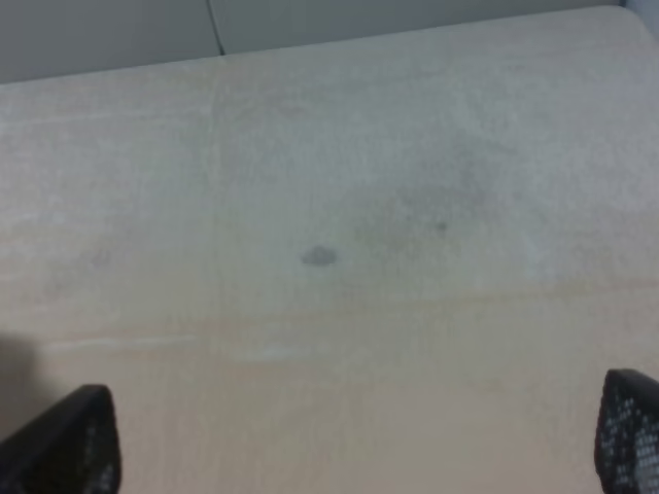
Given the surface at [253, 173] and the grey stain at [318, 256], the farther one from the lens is the surface at [253, 173].
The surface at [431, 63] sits 61.3 centimeters from the camera.
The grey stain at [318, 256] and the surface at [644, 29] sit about 41.2 centimeters from each other.
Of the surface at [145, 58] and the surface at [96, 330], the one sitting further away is the surface at [145, 58].
